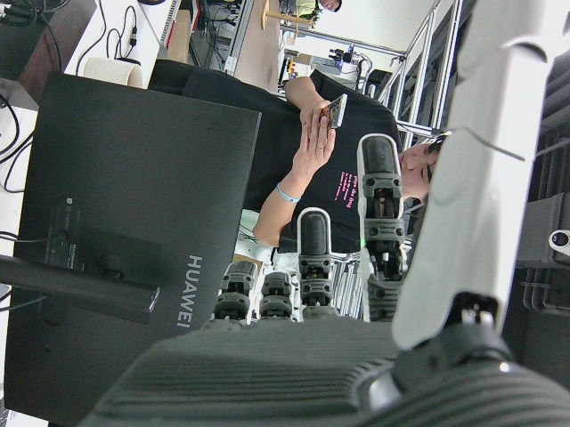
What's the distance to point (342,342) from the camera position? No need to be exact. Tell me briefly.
0.09 metres from the camera.
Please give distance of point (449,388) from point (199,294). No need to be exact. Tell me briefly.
About 0.55 metres apart.
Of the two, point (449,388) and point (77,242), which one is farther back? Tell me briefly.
Point (77,242) is further away.
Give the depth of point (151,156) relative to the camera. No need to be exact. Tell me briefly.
It's about 0.58 metres away.
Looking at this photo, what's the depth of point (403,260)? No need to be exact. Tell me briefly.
I'd say 0.17 metres.
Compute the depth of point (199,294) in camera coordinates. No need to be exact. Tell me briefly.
About 0.59 metres from the camera.
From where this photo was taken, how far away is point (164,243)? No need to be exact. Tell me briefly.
Looks like 0.58 metres.
